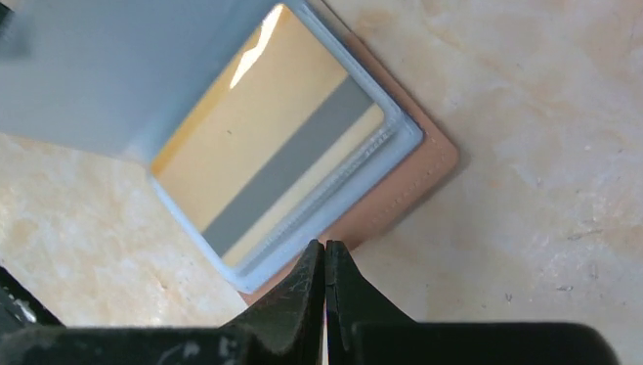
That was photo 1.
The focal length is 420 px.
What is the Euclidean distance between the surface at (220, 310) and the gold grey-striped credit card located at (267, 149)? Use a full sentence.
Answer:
From the surface at (220, 310) to the gold grey-striped credit card located at (267, 149) it is 7.9 centimeters.
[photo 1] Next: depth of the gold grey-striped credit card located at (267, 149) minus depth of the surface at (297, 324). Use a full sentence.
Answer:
Compared with the surface at (297, 324), the gold grey-striped credit card located at (267, 149) is farther from the lens by 8.2 centimeters.
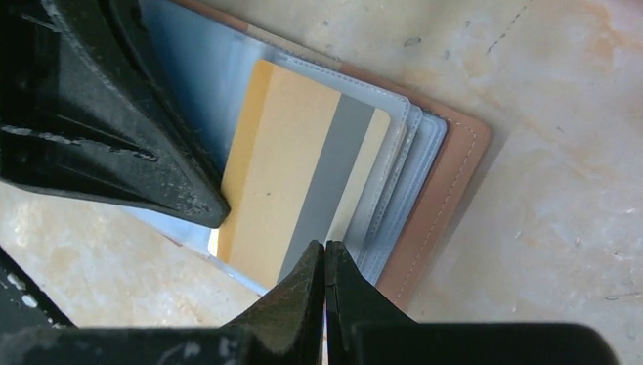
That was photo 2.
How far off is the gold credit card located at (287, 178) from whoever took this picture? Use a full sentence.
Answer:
The camera's distance to the gold credit card located at (287, 178) comes out to 15.9 centimeters.
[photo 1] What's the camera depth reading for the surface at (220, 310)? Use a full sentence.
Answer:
Along the camera's viewing axis, the surface at (220, 310) is 18.9 centimeters out.
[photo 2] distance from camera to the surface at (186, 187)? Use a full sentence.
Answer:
In camera coordinates, the surface at (186, 187) has a depth of 16.4 centimeters.
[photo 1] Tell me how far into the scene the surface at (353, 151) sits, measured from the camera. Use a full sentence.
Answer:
The range from the camera to the surface at (353, 151) is 14.7 centimeters.
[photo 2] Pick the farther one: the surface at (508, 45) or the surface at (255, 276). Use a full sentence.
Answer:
Comparing the surface at (508, 45) with the surface at (255, 276), the object at greater depth is the surface at (255, 276).
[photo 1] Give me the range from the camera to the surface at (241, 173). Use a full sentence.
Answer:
In camera coordinates, the surface at (241, 173) has a depth of 16.4 centimeters.
